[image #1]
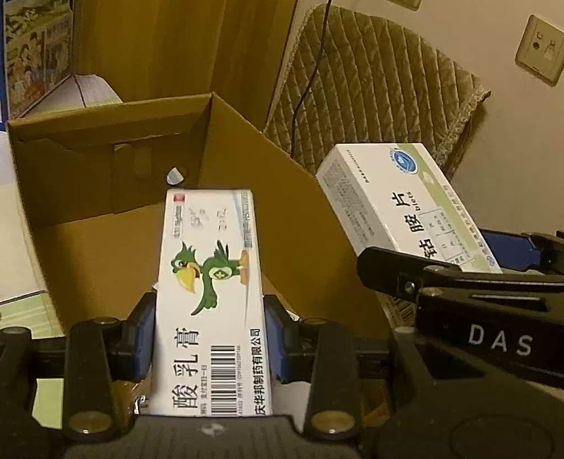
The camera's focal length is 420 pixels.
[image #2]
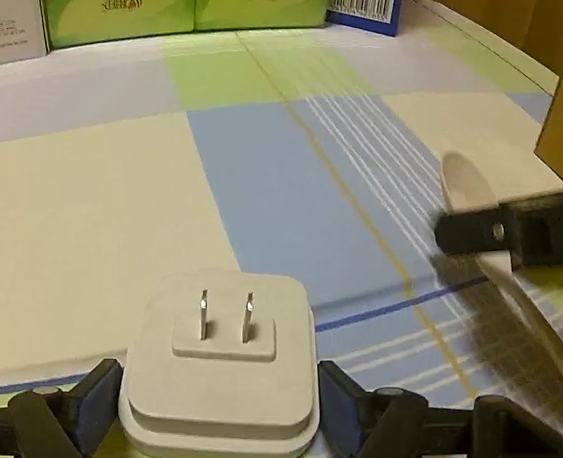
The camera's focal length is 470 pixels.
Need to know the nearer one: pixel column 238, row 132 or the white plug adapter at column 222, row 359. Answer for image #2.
Of pixel column 238, row 132 and the white plug adapter at column 222, row 359, the shallower in depth is the white plug adapter at column 222, row 359.
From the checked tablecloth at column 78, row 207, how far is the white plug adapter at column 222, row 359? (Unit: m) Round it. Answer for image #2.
The white plug adapter at column 222, row 359 lies at a distance from the checked tablecloth at column 78, row 207 of about 0.13 m.
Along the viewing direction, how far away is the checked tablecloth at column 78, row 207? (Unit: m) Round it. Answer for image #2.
The depth of the checked tablecloth at column 78, row 207 is 0.22 m.
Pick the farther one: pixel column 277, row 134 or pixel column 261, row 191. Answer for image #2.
Measured from the camera, the farther of pixel column 277, row 134 and pixel column 261, row 191 is pixel column 277, row 134.
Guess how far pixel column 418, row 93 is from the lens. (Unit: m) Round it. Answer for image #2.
In camera coordinates, pixel column 418, row 93 has a depth of 0.36 m.
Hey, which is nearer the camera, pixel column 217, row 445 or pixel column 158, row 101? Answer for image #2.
Comparing how far pixel column 217, row 445 and pixel column 158, row 101 are from the camera, the nearer is pixel column 217, row 445.
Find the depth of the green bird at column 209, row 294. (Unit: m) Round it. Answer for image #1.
From where the picture was taken, the green bird at column 209, row 294 is about 0.14 m away.
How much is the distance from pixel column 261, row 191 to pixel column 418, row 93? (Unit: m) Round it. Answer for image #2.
The direct distance between pixel column 261, row 191 and pixel column 418, row 93 works out to 0.19 m.
